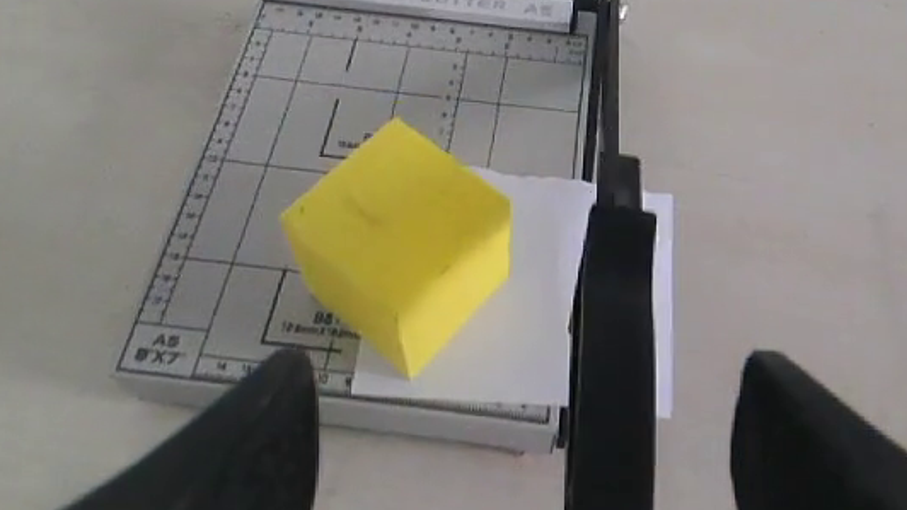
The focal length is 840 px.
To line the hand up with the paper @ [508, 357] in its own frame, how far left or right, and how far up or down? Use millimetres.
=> left by 6 mm and down by 110 mm
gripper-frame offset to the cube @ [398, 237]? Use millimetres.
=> left by 45 mm, down by 49 mm and forward by 175 mm
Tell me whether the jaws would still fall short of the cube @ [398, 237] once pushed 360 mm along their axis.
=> no
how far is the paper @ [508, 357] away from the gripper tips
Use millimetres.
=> 223 mm
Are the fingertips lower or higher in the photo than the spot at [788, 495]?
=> higher
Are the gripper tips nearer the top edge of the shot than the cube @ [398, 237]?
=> no
